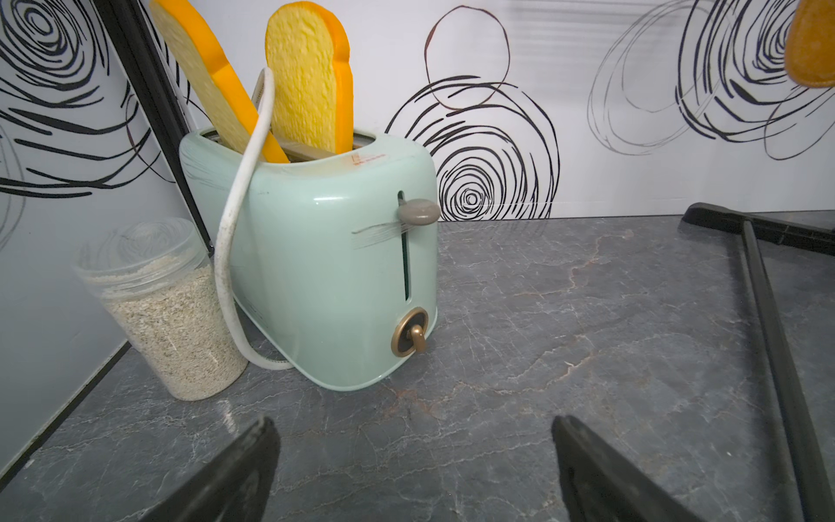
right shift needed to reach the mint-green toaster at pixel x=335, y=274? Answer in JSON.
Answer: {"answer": false}
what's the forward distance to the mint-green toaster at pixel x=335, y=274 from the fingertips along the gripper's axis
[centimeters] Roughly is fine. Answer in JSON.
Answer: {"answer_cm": 9}
